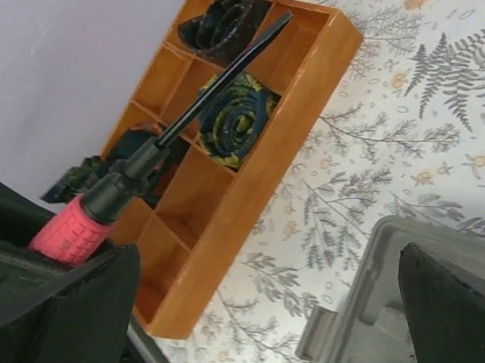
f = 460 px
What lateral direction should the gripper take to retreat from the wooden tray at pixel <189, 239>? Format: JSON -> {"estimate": "right"}
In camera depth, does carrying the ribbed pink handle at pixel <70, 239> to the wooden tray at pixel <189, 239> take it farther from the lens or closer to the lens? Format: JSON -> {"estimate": "farther"}
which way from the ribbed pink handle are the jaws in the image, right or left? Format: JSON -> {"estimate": "right"}
